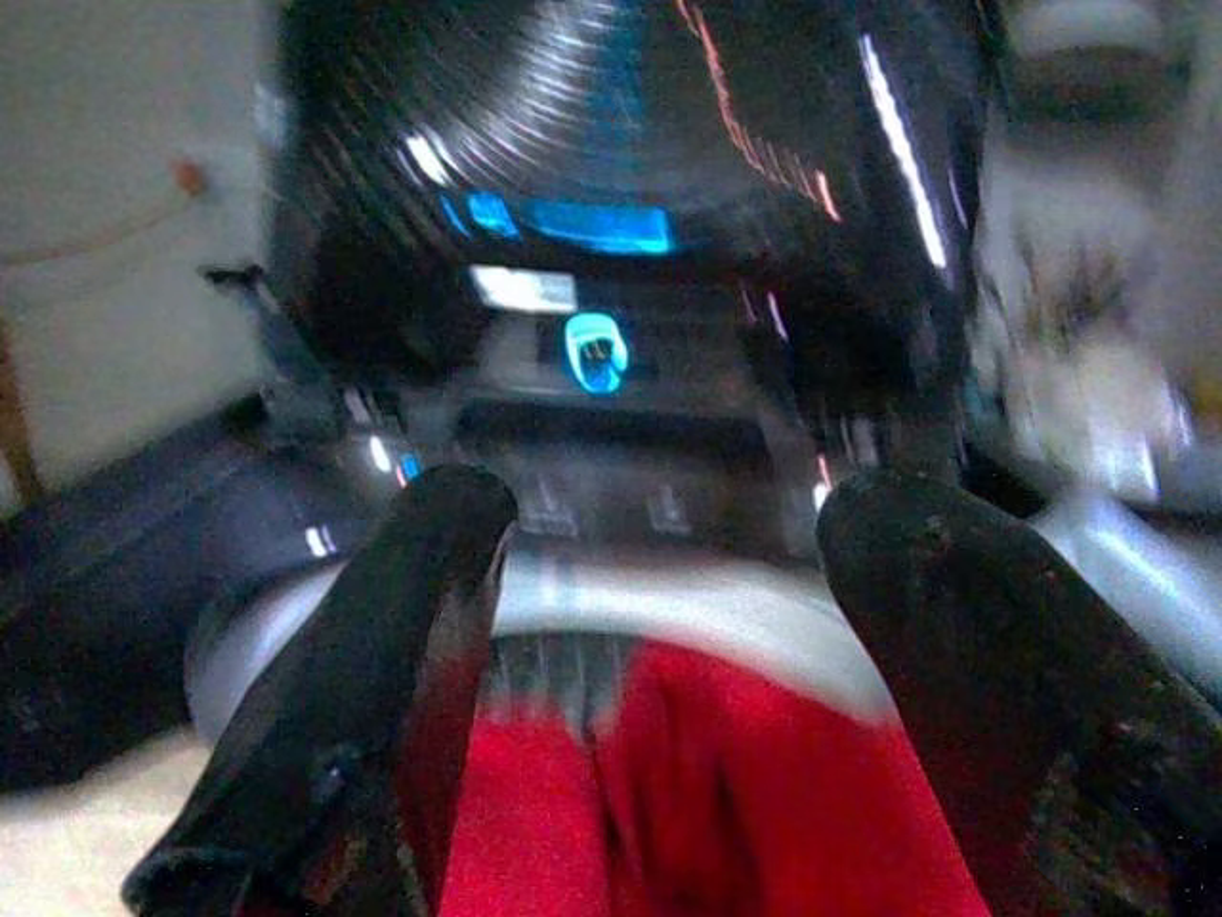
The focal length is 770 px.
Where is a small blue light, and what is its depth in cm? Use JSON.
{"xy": [485, 205], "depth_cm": 48.7}
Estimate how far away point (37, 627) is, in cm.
33.3
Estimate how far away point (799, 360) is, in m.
0.51
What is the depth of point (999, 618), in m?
0.07
